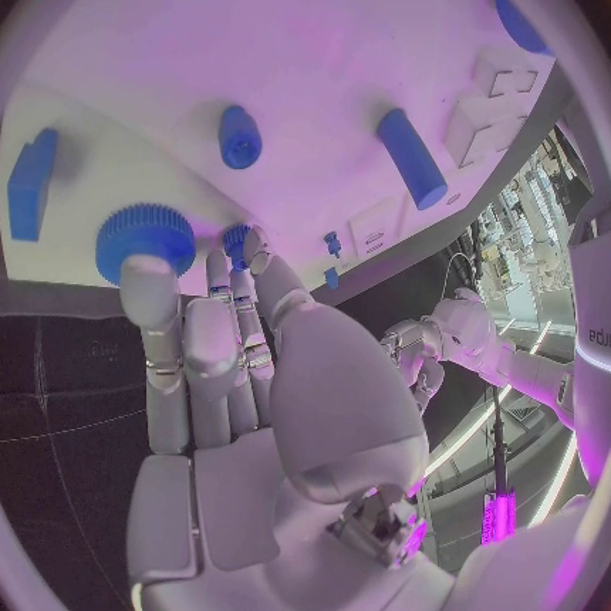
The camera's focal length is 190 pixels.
1. Find the depth of point column 348, row 219. Give it in cm.
16.7 cm
2. Depth estimate for point column 127, row 390, please. Give it in cm.
40.2 cm
3. Along the viewing direction, how far away is point column 337, row 191? Give it in cm.
12.5 cm
4. Looking at this photo, what's the depth of point column 417, row 276? Give it in cm.
87.1 cm
5. Let me know the depth of point column 206, row 168. Give it in cm.
7.2 cm
6. How far is point column 351, row 157 from where the picture was taken? Give it in cm.
9.9 cm
